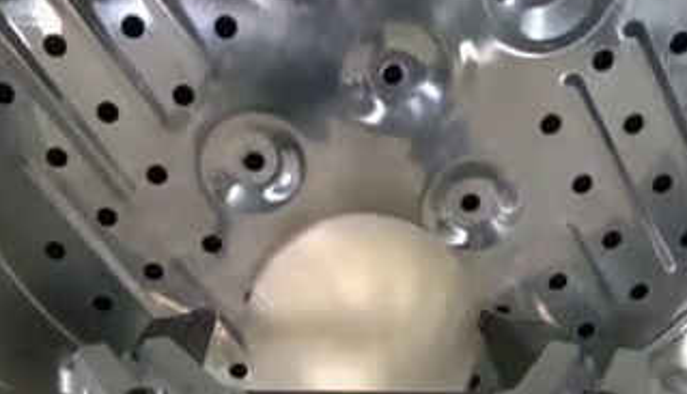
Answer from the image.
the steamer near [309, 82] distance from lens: 0.215 m.
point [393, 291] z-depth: 0.250 m.
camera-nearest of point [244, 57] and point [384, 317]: Point [244, 57].
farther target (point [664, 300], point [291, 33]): Point [664, 300].
